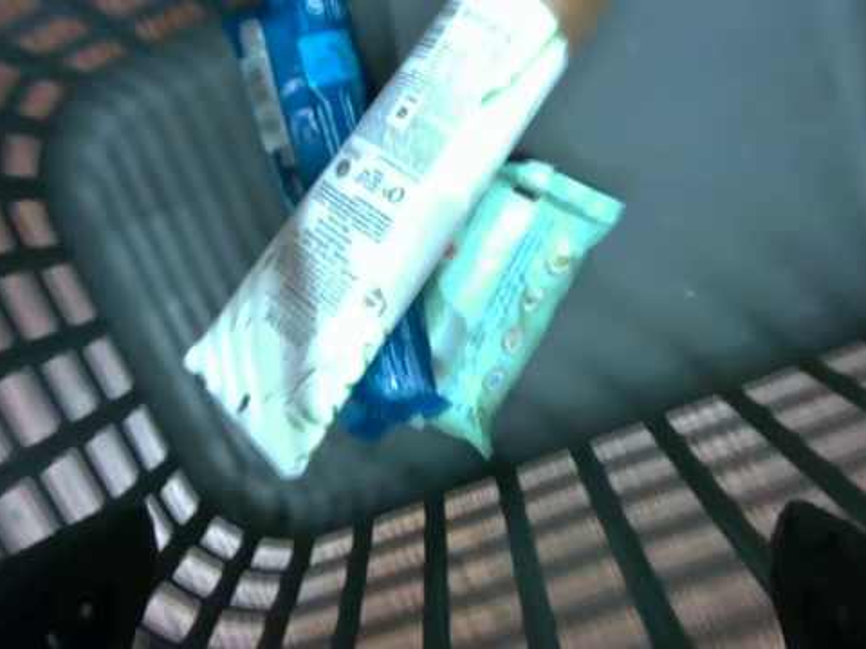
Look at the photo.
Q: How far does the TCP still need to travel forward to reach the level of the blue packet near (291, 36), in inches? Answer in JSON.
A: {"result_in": 6.9}
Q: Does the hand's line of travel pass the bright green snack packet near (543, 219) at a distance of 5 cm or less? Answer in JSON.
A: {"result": true}
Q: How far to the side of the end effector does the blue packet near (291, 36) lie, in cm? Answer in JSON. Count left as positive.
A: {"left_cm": 6.2}
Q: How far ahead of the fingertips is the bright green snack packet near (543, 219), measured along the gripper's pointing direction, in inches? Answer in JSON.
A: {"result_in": 6.7}
